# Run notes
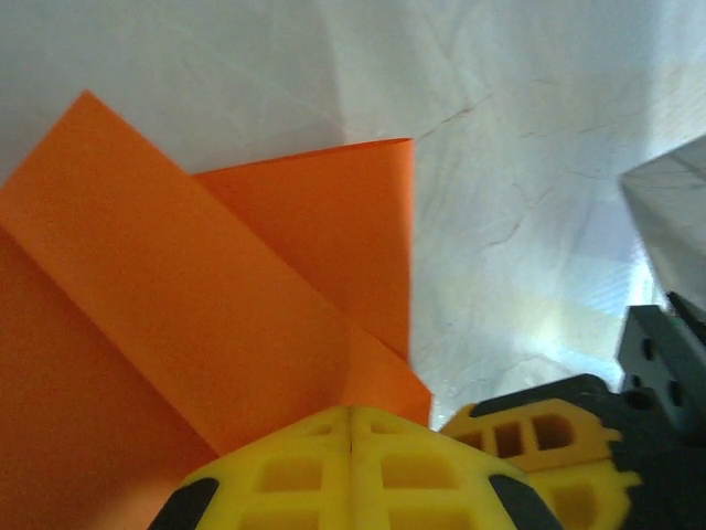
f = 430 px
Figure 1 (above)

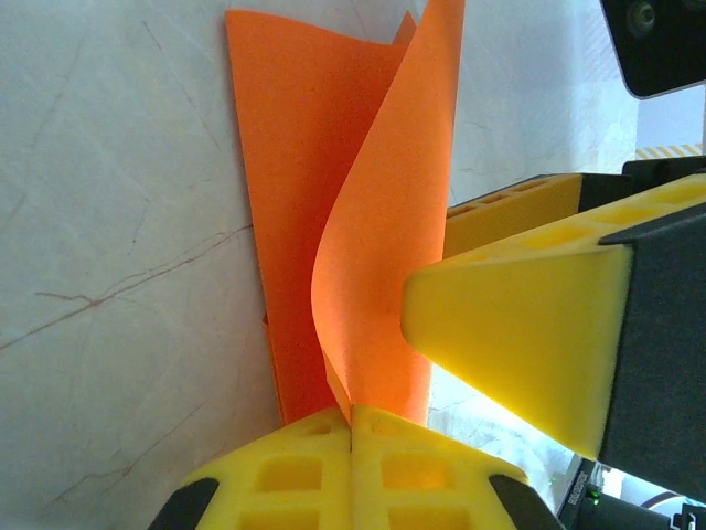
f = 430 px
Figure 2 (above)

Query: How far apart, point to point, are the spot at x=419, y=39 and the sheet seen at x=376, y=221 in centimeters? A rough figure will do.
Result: 4 cm
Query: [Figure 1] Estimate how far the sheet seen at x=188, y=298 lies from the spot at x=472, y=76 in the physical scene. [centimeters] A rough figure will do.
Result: 9 cm
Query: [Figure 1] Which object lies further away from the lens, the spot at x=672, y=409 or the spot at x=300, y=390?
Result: the spot at x=672, y=409
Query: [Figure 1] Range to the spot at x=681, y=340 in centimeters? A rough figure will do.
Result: 12 cm
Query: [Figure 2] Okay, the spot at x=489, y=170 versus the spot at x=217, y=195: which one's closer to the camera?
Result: the spot at x=217, y=195
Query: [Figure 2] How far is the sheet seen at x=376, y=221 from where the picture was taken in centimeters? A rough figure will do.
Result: 10 cm
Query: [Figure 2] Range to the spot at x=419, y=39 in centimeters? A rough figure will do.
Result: 10 cm
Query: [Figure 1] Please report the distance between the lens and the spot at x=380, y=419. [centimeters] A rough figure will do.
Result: 8 cm
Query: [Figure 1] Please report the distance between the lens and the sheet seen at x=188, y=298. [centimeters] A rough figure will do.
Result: 7 cm
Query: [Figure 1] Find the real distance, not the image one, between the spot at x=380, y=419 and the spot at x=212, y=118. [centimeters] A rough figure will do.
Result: 6 cm
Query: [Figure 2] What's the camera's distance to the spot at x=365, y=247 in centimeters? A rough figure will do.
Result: 10 cm
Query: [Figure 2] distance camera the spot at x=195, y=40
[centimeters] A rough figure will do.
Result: 7 cm
